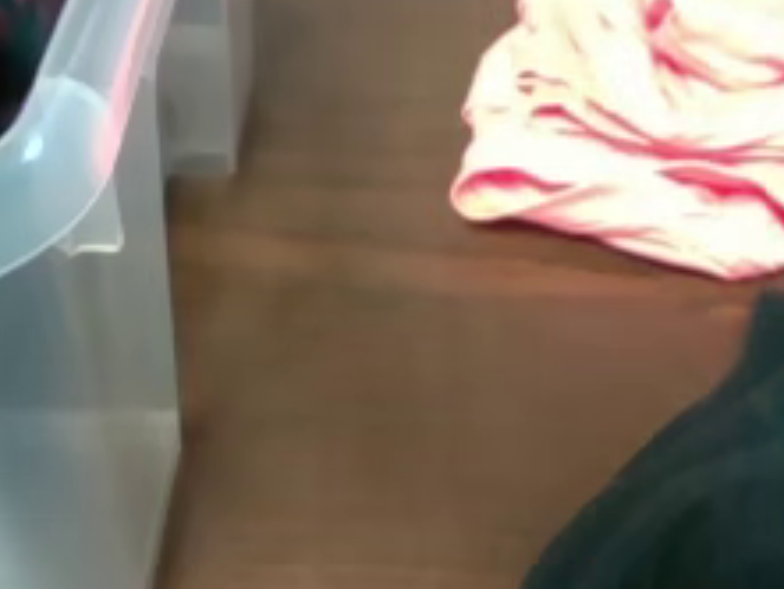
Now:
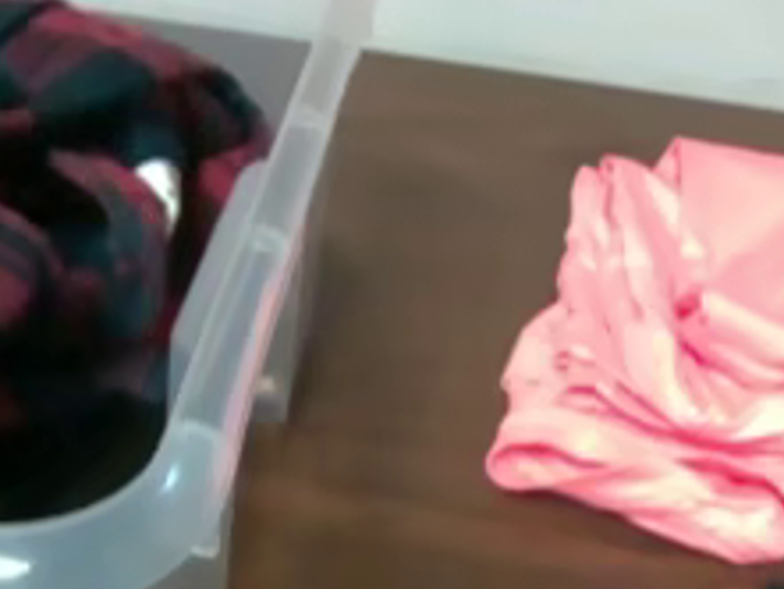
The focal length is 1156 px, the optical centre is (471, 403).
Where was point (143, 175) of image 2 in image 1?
out of view
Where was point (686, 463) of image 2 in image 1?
[667, 175]
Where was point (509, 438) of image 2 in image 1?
[472, 167]
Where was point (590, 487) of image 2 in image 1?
[564, 211]
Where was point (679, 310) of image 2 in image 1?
[649, 17]
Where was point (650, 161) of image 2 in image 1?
out of view
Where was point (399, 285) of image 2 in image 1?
[347, 26]
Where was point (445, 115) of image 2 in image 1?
out of view
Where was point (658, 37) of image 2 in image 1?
out of view
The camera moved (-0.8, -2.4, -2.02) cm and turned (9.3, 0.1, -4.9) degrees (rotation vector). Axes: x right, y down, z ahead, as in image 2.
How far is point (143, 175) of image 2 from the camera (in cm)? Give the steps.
In image 1: out of view, so can't triangulate
Depth ≈ 31.4 cm
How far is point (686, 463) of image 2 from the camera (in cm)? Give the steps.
In image 1: (667, 175)
Lens distortion: small
Without the rotation = (667, 175) rotated by (-9.3, -0.1, 4.9) degrees = (672, 382)
Parallax in y = 382 - 463 = -81 px
Pixels from centre = 382 - 403 = -21 px
Depth = (focal length × move down - pixels from centre × move ahead) / parallax = (1156 × (-2.4) - (-21) × (-2.02)) / (-81) = (-2774.4 - 42.42) / (-81) = -2816.82 / (-81) = 34.8 cm
